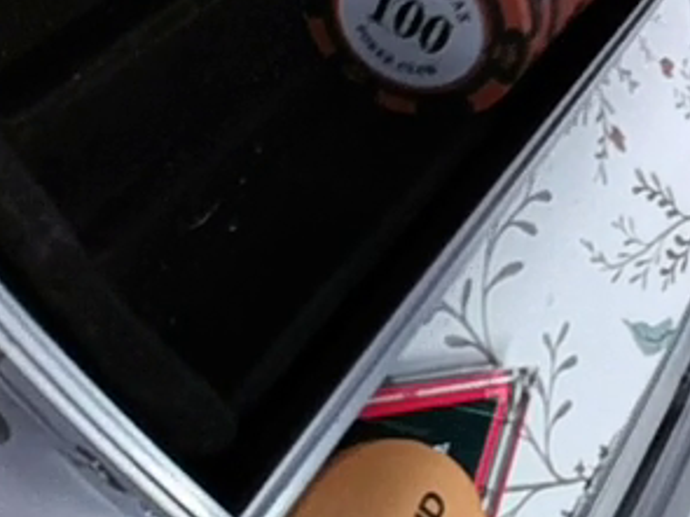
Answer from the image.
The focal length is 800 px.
Which is at a greater distance from the camera, the spot at pixel (50, 291) or the spot at pixel (333, 26)?

The spot at pixel (333, 26)

Give me the depth of the spot at pixel (686, 50).

24.1 cm

Along the viewing direction, how far away is the spot at pixel (246, 501)?

9.2 cm

